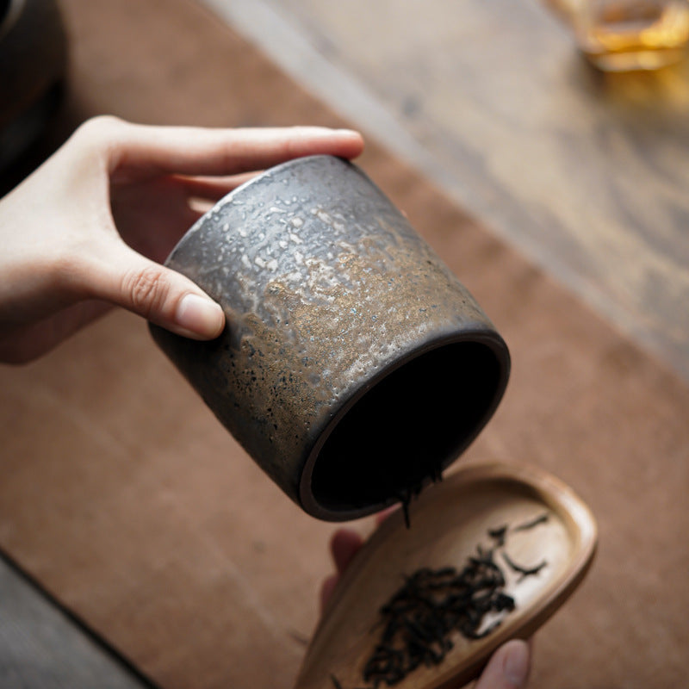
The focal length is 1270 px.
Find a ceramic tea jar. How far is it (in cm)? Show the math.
Pixel: (337, 339)
Endpoints: (241, 187), (425, 484)
Size in pixels = √((425 - 241)² + (484 - 187)²) = 349 px
Actual size ≈ 10.5 cm
Distance = focal length · actual size / size in pixels = 1270 · 10.5 / 349 = 38.2 cm
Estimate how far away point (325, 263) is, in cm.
37.4
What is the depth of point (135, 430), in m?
0.547
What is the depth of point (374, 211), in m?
0.394
